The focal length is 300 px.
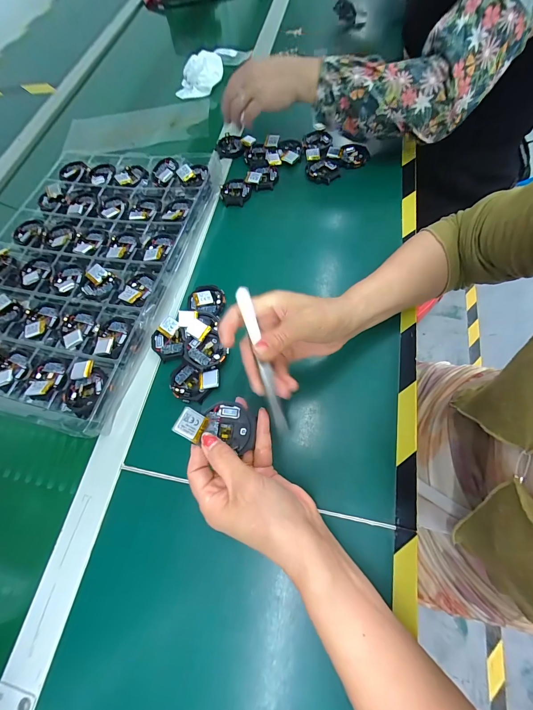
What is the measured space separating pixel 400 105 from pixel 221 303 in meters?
0.35

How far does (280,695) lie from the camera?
0.23 m

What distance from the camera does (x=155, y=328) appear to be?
38.6 cm

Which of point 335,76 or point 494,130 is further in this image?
point 494,130

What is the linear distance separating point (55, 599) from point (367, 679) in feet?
0.90

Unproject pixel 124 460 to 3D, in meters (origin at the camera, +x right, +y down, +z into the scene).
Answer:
(-0.155, 0.115, 0.324)

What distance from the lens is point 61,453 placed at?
1.134ft

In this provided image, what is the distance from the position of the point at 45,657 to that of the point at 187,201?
532 mm

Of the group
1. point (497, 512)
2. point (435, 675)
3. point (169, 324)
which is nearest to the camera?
point (435, 675)

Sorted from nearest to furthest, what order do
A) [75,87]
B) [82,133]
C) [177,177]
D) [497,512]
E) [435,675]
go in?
[435,675] < [497,512] < [177,177] < [82,133] < [75,87]

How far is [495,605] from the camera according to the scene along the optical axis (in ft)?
1.19

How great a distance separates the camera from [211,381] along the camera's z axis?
0.34m

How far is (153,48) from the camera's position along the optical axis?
927 millimetres

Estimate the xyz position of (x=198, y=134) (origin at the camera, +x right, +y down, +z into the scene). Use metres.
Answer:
(-0.127, -0.415, 0.560)

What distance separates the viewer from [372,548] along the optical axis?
27.8 cm

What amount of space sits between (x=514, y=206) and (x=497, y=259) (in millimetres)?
46

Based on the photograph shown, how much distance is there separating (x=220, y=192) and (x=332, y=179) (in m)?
0.18

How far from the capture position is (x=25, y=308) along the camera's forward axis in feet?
1.33

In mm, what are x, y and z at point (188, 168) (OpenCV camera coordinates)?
(-121, -290, 461)

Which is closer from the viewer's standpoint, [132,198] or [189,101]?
[132,198]

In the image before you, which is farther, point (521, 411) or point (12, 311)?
point (12, 311)

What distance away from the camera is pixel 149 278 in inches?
15.62

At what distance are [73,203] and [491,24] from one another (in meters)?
0.61
